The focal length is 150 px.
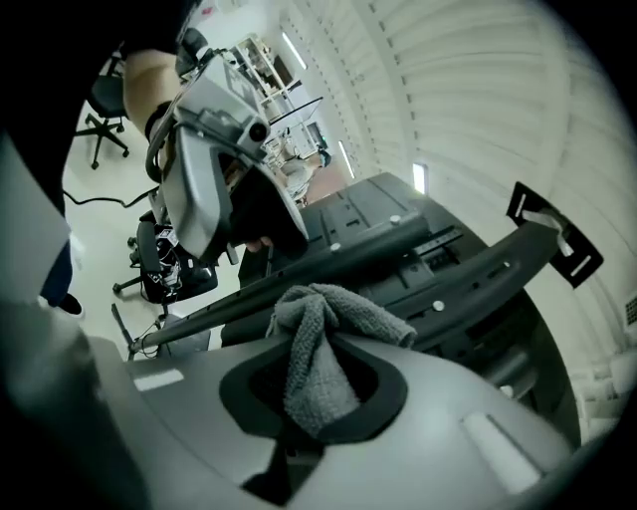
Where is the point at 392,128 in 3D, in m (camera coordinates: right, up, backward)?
(1.191, 2.001, -1.860)

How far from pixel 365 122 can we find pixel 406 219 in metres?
3.629

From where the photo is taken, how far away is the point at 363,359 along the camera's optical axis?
64mm

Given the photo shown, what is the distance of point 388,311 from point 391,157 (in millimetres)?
3177

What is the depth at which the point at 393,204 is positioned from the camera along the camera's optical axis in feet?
1.389

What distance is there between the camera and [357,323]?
0.299ft

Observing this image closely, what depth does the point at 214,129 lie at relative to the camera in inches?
3.34

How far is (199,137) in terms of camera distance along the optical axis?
0.068 metres

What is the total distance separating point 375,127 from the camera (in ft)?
7.405

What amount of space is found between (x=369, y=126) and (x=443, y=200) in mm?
2151

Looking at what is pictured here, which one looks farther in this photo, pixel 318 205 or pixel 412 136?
pixel 412 136

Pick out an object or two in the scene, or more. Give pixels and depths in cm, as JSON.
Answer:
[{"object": "grey cloth", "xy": [317, 334], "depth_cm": 8.4}]

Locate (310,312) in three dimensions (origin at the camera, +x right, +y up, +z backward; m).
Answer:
(-0.006, -0.037, -0.090)

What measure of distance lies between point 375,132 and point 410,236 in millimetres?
3382

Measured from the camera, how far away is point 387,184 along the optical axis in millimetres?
522

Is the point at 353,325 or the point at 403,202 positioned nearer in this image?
the point at 353,325

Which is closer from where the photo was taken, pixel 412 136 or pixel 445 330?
pixel 445 330

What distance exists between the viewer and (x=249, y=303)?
23.0cm
